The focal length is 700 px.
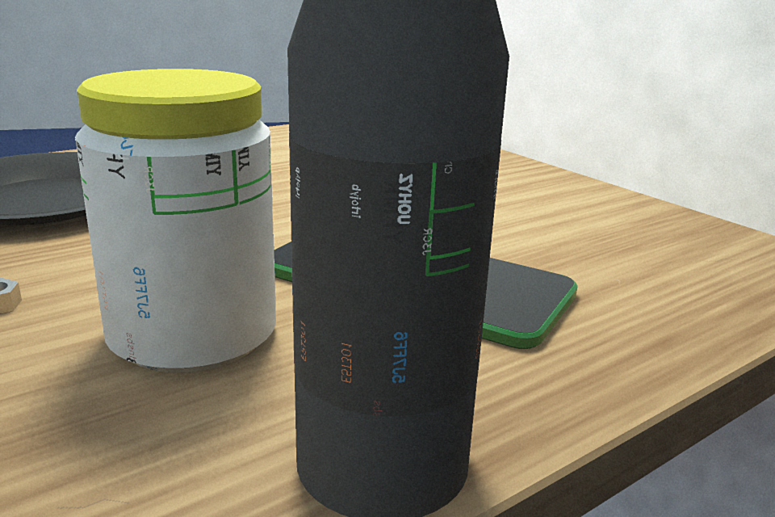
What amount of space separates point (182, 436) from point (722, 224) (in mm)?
390

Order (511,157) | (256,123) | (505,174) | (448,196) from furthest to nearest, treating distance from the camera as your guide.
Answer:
(511,157)
(505,174)
(256,123)
(448,196)

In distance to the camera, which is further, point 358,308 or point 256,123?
point 256,123

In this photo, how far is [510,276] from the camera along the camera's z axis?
0.37m

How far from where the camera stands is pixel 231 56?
3569mm

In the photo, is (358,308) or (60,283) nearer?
(358,308)

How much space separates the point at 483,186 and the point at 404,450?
0.268 ft

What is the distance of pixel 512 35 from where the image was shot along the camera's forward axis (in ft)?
2.01

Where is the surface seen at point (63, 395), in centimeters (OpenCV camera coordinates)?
(-12.7, 5.3, 27.3)

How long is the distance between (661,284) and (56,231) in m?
0.36

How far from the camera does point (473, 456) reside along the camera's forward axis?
0.813 ft

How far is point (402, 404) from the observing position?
0.20m

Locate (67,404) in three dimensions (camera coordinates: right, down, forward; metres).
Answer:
(-0.123, 0.056, 0.268)

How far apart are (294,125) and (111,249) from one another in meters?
0.12

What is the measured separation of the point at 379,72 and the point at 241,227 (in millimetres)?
127

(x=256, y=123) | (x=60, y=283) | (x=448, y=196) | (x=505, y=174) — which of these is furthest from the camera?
(x=505, y=174)

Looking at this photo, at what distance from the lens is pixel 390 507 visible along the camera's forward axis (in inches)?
8.48

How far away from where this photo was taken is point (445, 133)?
0.563ft

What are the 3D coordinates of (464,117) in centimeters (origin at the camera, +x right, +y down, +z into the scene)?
(1.9, -3.5, 17.3)

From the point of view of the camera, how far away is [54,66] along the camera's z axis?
3.36 meters

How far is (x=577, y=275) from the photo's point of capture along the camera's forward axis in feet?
1.30

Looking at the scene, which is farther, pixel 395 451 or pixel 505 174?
pixel 505 174

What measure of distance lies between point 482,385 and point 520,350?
0.04 meters
